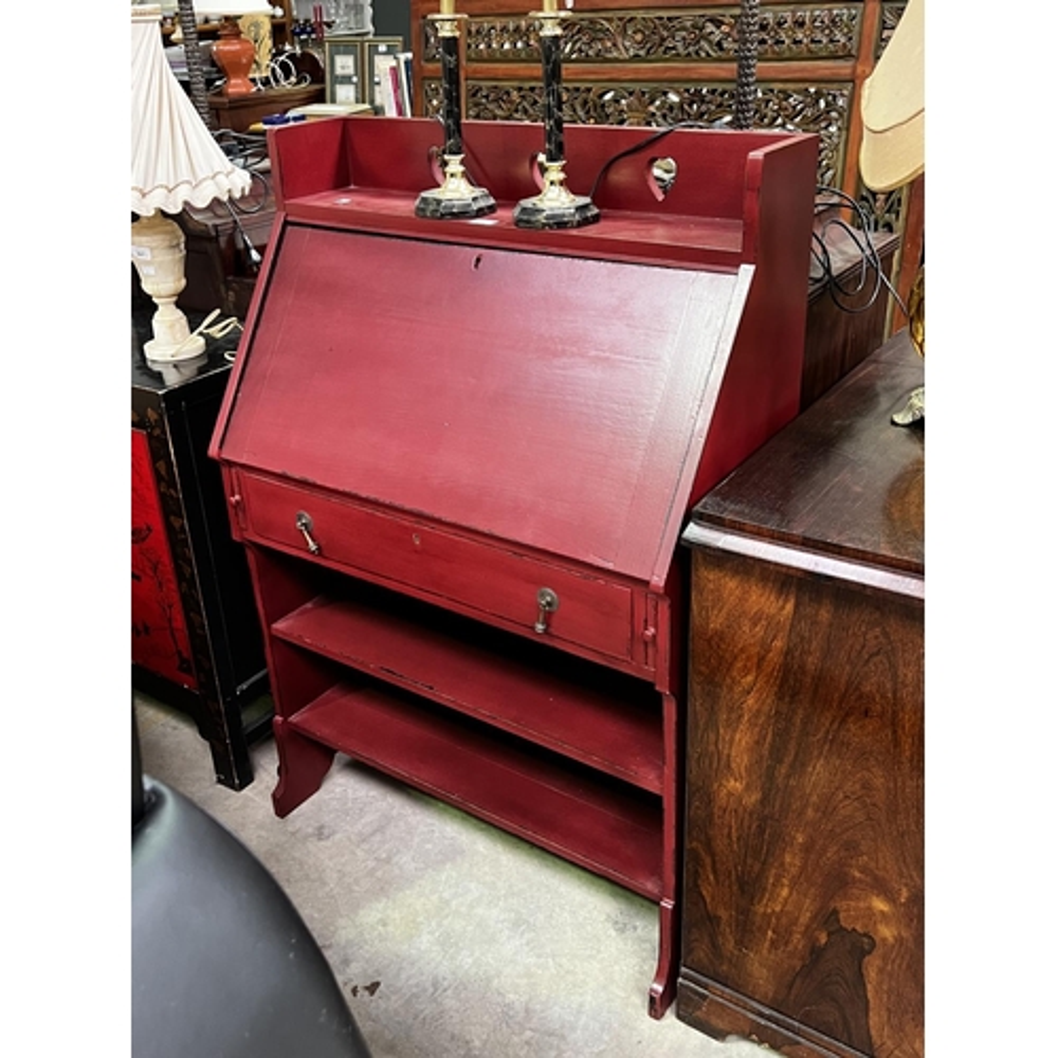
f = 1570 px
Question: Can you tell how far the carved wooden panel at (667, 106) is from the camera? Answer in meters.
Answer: approx. 3.262 meters

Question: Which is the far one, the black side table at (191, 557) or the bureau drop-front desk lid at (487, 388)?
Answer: the black side table

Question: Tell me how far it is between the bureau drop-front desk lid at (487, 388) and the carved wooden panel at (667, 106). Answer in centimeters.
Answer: approx. 129.6 centimeters

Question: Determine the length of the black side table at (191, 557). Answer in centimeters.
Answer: approx. 81.8 centimeters

